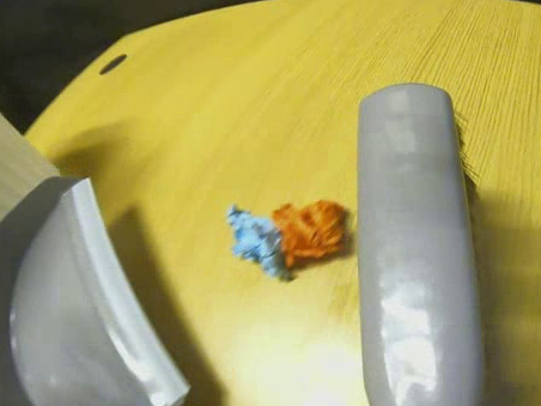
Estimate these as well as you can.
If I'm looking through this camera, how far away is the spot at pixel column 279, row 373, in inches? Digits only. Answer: 8.0
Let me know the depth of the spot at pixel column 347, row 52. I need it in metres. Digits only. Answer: 0.333
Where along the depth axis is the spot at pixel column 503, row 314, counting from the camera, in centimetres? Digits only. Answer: 16.3
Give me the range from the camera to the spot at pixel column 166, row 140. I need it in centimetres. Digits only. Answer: 35.5
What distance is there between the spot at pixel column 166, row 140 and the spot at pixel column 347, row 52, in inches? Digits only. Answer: 7.0
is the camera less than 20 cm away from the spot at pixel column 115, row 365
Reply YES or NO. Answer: NO
